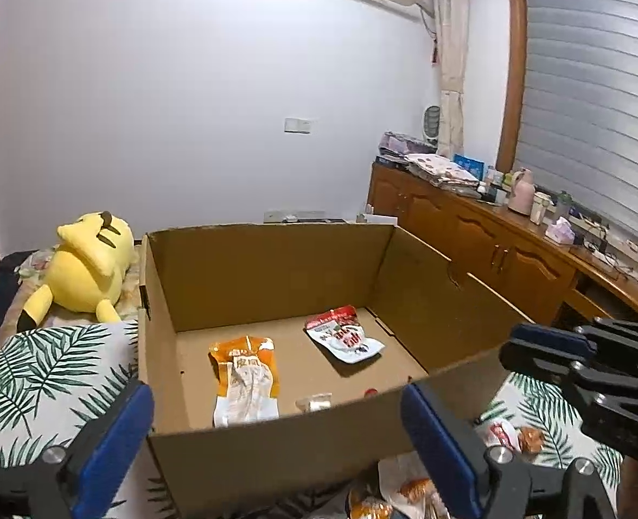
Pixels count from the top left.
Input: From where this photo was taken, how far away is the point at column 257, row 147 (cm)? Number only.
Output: 192.2
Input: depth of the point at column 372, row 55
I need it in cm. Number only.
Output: 194.3
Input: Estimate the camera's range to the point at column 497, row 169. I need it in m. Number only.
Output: 1.787
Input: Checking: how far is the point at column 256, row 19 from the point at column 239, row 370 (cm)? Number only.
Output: 198.4
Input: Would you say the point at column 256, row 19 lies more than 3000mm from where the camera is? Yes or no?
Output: No.
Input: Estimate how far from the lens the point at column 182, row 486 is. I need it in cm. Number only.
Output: 13.7
